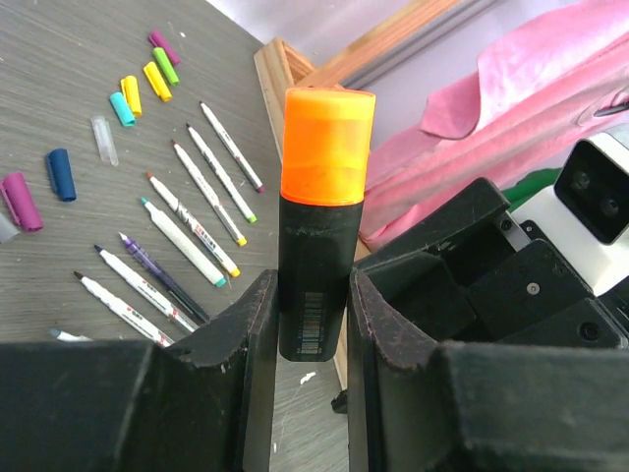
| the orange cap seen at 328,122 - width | 1 in. |
